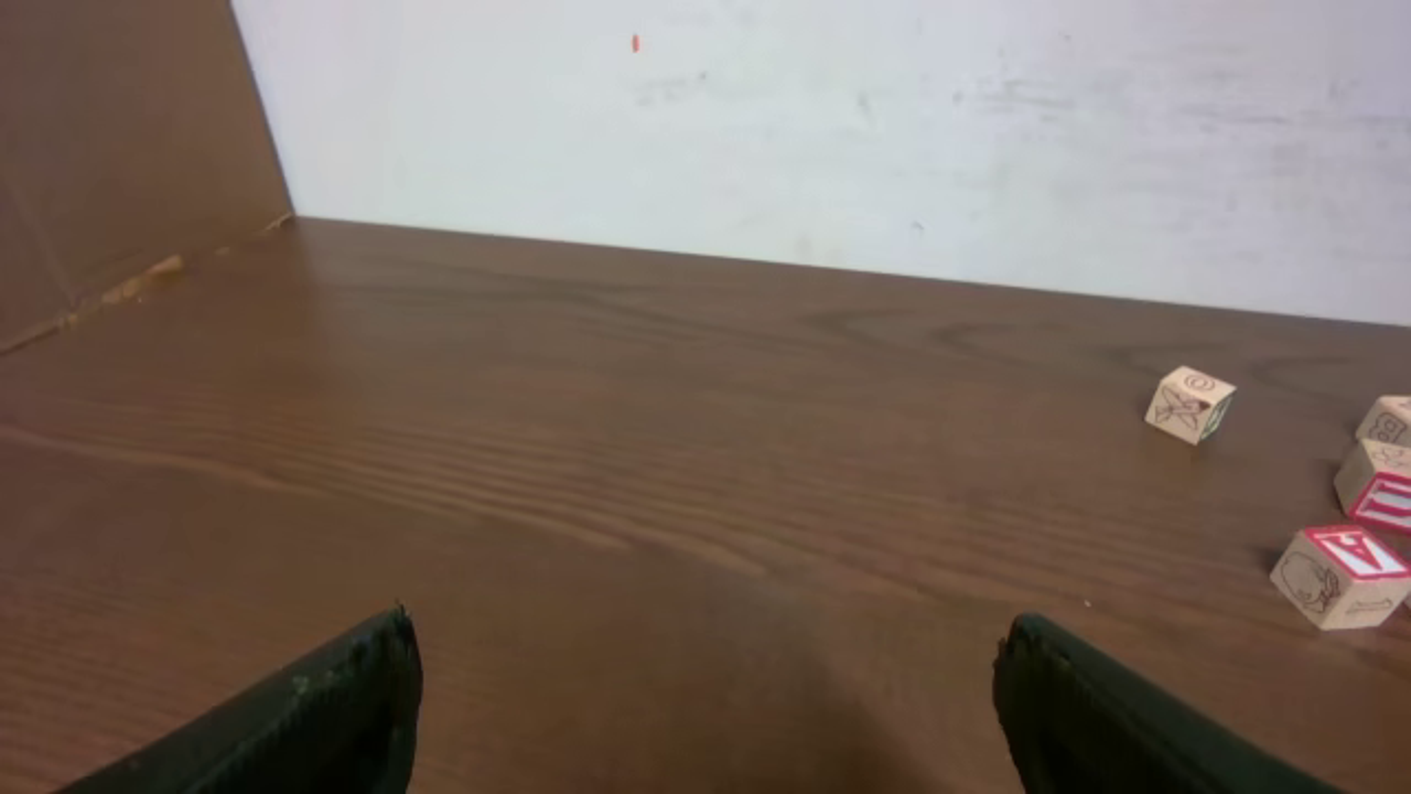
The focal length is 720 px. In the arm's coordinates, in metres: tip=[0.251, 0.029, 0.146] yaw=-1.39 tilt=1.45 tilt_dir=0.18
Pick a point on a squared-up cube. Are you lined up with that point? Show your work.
Squared-up cube: pixel (1339, 574)
Going straight down, the gripper lands: below the picture
Error right in the picture ≈ 0.256 m
Error up in the picture ≈ 0.139 m
Picture right, in the arm's axes = (cos(yaw), sin(yaw)) = (cos(-1.39), sin(-1.39)) = (0.180, -0.984)
Picture up, in the arm's axes = (-sin(yaw), cos(yaw)) = (0.984, 0.180)
Move = error right × picture right + error up × picture up = 0.256 × (0.180, -0.984) + 0.139 × (0.984, 0.180) = (0.183, -0.227) m
Target = tip + move = (0.251, 0.029) + (0.183, -0.227) = (0.434, -0.198) m
Distance to move = √(0.183² + (-0.227)²) = 0.292 m
Lined up (within 0.02 m)? 0.292 ≥ 0.02, so no
